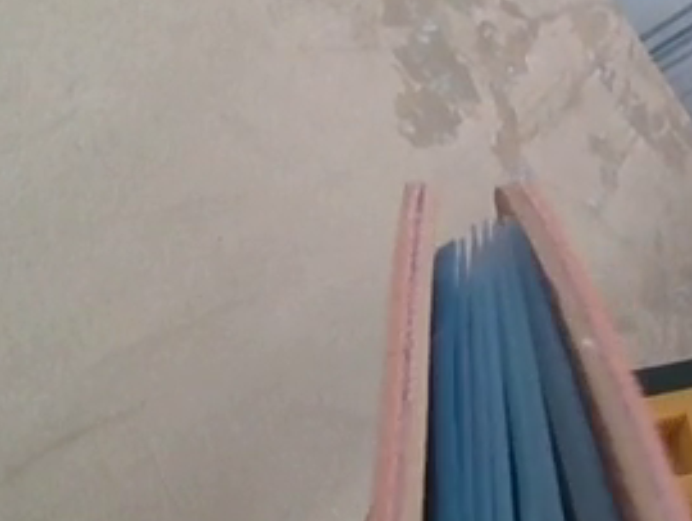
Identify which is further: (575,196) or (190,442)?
(575,196)

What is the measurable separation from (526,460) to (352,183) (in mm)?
268

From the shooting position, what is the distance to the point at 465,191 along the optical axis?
0.380 m

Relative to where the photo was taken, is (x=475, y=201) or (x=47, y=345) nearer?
(x=47, y=345)

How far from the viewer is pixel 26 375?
243mm

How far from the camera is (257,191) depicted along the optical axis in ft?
1.026

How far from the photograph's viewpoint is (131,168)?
0.286 metres

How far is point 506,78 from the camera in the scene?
0.430 metres

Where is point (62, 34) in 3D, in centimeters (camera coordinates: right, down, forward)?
(-7.5, -6.0, 29.1)

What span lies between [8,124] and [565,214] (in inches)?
9.10

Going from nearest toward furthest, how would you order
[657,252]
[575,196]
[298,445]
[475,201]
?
[298,445], [475,201], [575,196], [657,252]

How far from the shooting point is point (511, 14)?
45.3cm

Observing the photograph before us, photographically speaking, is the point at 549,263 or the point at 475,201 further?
the point at 475,201

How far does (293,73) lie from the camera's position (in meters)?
0.344

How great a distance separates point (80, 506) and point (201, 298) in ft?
0.224

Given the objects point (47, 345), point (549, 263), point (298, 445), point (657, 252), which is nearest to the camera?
point (549, 263)

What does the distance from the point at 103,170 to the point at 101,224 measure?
0.054 feet

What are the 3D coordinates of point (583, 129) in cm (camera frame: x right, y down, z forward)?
(10.9, -6.0, 45.5)

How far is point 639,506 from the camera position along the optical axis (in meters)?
0.066

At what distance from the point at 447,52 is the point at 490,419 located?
34.4 cm

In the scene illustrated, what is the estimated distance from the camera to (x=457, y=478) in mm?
76

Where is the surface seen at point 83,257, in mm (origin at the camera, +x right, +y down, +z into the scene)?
(-65, 0, 265)

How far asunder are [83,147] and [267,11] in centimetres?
9.7
